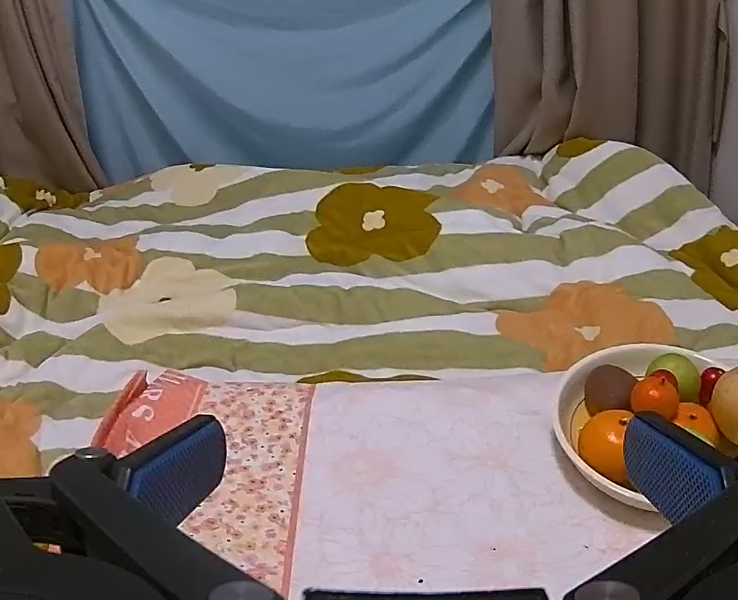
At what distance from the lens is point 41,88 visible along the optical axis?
1.38 m

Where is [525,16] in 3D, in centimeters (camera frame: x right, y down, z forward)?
(35.2, -65.4, 128.8)

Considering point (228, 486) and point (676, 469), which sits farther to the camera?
point (228, 486)

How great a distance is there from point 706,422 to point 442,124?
1.36m

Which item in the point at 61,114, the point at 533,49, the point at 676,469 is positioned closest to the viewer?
the point at 676,469

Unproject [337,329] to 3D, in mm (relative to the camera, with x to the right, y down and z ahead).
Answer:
(-50, 46, 970)

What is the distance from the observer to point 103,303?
1.05 m

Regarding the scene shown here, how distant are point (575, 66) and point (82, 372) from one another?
1.18 m

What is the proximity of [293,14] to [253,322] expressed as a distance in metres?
0.93

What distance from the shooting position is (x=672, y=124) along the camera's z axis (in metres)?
1.48

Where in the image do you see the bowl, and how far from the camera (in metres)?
(568, 406), 0.503 metres

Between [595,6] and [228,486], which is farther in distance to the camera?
[595,6]

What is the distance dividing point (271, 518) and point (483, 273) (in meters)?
0.67

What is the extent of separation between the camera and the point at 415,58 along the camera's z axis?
1.57m

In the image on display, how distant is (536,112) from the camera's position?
1393 mm

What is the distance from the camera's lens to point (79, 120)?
1.50m

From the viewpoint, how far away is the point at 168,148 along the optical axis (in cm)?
166.3

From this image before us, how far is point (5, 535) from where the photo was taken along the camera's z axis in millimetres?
71
